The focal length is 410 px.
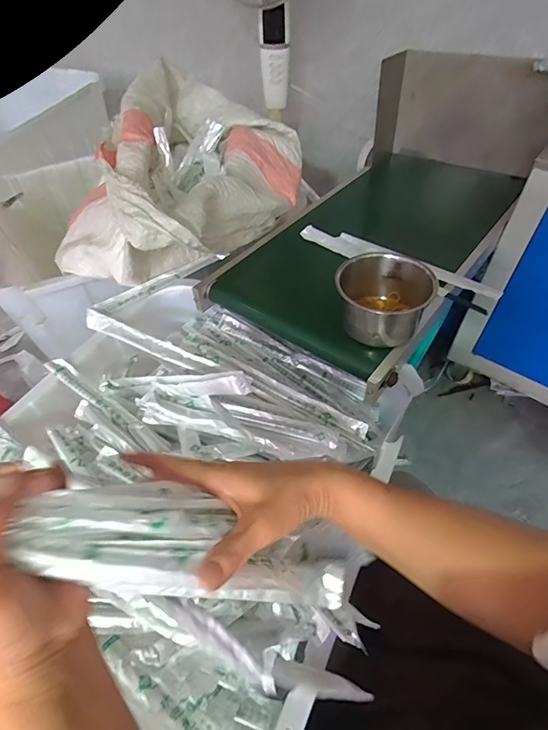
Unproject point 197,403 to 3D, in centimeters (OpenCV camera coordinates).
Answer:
(-11.3, 5.7, 60.1)

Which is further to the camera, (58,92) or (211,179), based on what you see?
(58,92)

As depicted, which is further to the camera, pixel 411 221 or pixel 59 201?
pixel 59 201

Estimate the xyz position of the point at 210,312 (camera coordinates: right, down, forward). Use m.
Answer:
(-0.113, -0.093, 0.730)

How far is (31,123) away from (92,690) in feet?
4.782

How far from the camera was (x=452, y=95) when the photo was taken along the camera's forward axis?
84.2cm

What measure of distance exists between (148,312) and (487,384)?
877mm

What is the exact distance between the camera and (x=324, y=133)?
139.7 centimetres

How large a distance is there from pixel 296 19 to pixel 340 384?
115.4 centimetres

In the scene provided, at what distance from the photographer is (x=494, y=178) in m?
0.881

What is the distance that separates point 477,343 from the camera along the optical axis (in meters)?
0.960

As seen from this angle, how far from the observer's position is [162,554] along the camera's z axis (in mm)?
244

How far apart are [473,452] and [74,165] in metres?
1.260

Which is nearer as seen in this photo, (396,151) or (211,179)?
(211,179)

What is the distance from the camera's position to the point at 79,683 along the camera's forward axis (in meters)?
0.208

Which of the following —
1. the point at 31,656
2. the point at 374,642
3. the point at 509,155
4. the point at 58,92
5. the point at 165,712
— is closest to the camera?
the point at 31,656

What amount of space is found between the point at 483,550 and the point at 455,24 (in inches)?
49.26

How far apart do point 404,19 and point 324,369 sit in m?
0.985

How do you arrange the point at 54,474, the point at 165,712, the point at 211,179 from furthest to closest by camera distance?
the point at 211,179, the point at 165,712, the point at 54,474

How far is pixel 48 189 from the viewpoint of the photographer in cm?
107.9

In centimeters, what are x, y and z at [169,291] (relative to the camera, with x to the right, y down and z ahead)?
(-18.6, -13.2, 72.8)

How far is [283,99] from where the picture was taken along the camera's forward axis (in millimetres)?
1121

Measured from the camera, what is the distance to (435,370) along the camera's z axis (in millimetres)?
1123
